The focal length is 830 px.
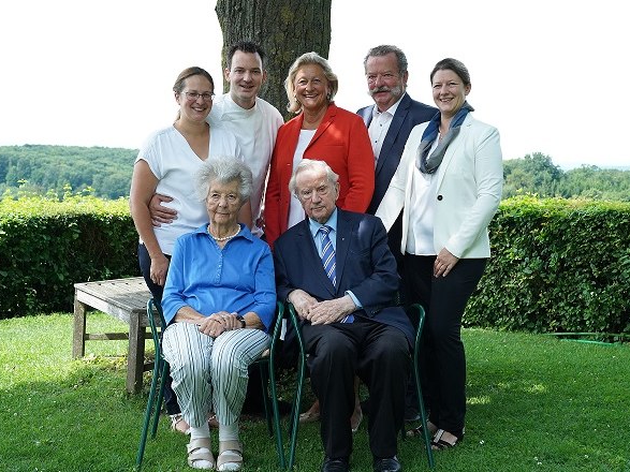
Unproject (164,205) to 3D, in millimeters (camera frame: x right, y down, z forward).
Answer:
(-793, -162, 4386)

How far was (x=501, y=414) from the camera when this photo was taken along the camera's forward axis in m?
4.89

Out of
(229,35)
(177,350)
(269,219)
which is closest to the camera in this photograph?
(177,350)

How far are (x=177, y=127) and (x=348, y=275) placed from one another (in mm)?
1211

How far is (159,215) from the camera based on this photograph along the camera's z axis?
436 cm

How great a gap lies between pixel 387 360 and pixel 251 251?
887 mm

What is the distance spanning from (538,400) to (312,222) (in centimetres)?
201

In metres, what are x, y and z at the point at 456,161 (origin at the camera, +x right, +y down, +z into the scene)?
(0.70, -0.37, 4.15)

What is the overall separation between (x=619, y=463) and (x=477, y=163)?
1.62 meters

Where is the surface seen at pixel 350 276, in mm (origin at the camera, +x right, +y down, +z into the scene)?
(175, 199, 4131)

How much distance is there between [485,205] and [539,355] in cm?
310

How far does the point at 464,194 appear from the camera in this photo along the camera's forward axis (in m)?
4.17

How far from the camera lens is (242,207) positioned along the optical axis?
171 inches

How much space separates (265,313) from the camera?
407 centimetres

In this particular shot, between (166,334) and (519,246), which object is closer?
(166,334)

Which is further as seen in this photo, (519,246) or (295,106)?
(519,246)

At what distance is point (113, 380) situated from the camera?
5566 millimetres

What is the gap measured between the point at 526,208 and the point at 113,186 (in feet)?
29.6

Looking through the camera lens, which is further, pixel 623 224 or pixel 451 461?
pixel 623 224

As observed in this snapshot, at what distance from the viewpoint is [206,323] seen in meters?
3.98

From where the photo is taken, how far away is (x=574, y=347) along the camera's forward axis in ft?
23.9

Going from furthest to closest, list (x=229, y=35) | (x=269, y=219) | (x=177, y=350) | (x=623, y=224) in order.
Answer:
(x=623, y=224) → (x=229, y=35) → (x=269, y=219) → (x=177, y=350)

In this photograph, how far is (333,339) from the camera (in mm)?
3855
